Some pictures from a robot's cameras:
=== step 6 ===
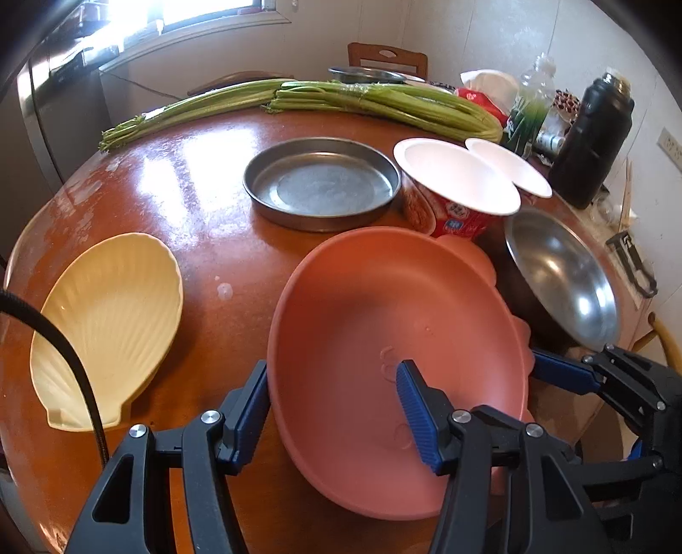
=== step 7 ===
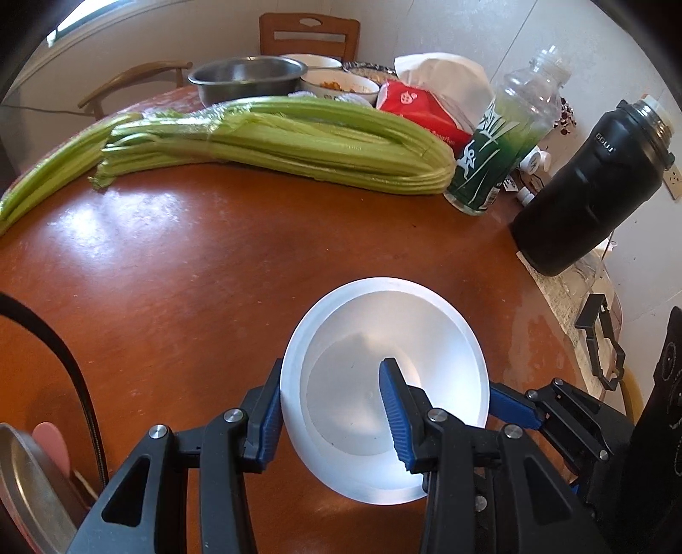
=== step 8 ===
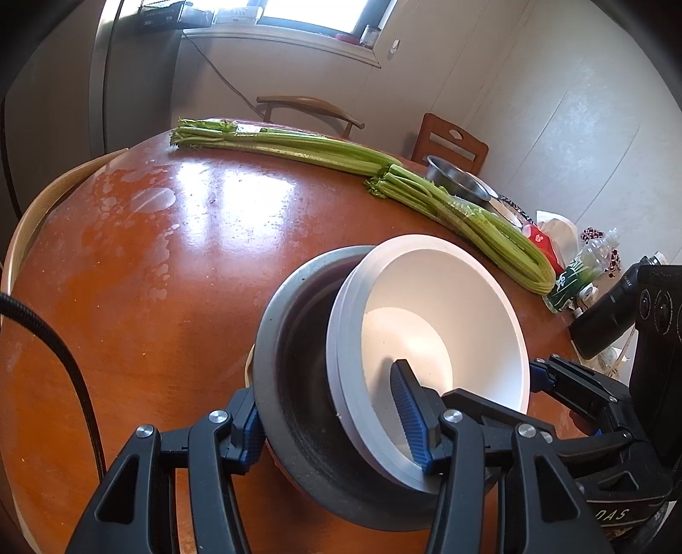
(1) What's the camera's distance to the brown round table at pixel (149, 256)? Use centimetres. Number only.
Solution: 19.7
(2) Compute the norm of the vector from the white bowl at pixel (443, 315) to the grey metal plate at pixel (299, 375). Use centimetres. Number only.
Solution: 8.6
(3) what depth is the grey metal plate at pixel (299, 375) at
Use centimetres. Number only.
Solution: 9.8
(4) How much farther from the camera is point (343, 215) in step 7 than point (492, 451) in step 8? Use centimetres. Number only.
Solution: 16.4
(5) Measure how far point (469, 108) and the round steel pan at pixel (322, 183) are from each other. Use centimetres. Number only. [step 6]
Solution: 31.8
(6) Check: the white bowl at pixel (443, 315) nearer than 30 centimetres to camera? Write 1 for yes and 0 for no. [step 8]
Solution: 1
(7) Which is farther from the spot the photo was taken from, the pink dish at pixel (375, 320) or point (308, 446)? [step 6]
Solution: pink dish at pixel (375, 320)
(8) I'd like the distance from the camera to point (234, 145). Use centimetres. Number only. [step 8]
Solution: 35.1
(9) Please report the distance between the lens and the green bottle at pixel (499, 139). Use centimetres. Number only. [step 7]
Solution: 18.2
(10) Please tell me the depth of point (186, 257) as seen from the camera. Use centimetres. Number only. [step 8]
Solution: 21.2
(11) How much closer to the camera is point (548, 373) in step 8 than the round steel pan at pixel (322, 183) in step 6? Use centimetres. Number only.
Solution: 10.8
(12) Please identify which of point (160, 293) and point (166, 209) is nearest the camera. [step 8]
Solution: point (160, 293)
